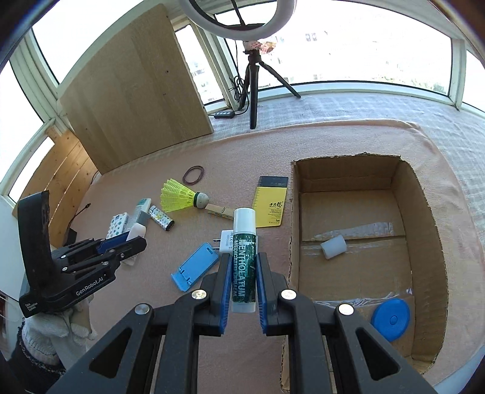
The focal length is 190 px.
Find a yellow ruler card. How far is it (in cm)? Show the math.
Pixel: (268, 203)
Opposite edges: (253, 199), (284, 204)
Apparent size = sqrt((284 - 253)^2 + (204 - 199)^2) = 31 px
Actual size: about 4.9 cm
Depth = focal length * actual size / apparent size = 190 * 4.9 / 31 = 30.0 cm
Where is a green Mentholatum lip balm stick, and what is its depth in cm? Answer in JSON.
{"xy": [245, 216], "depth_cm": 12.7}
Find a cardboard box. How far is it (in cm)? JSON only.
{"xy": [369, 198], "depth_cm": 22.7}
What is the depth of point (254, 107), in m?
0.39
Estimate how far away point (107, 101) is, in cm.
38.9
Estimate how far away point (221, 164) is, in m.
0.37
